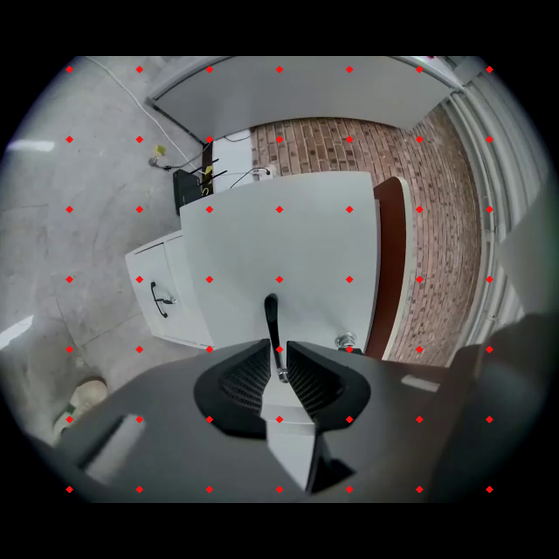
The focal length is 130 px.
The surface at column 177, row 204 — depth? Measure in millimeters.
Looks like 549mm.
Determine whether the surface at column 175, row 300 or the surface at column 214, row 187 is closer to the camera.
The surface at column 175, row 300, I think.
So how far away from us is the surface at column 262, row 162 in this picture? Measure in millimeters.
Around 686mm.
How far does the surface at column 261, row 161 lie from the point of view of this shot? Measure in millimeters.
The depth is 685mm.
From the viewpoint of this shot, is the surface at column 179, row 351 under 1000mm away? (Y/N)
Y
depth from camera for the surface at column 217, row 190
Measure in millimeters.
Maybe 735mm.
